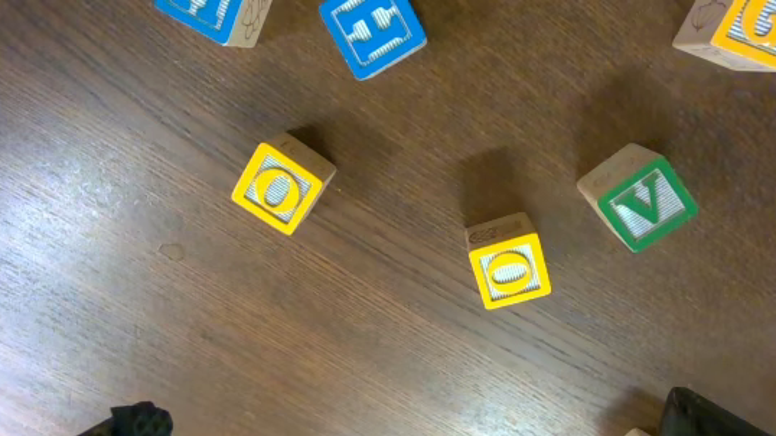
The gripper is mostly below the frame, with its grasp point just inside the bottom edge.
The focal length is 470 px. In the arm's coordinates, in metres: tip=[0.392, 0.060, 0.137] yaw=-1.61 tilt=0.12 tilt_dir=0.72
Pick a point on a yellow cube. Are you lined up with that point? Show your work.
Yellow cube: at (504, 243)
Spot straight below the gripper: (422, 222)
Gap right in the image ≈ 0.036 m
Gap up in the image ≈ 0.000 m
Image right, in the arm's axes = (cos(yaw), sin(yaw)) = (cos(-1.61), sin(-1.61)) = (-0.039, -0.999)
Image up, in the arm's axes = (-sin(yaw), cos(yaw)) = (0.999, -0.039)
Move = gap right × image right + gap up × image up = 0.036 × (-0.039, -0.999) + 0.000 × (0.999, -0.039) = (-0.001, -0.036) m
Target = tip + move = (0.392, 0.060) + (-0.001, -0.036) = (0.391, 0.024) m
Length of the move = √((-0.001)² + (-0.036)²) = 0.036 m
Lined up (within 0.02 m)? 0.036 ≥ 0.02, so no
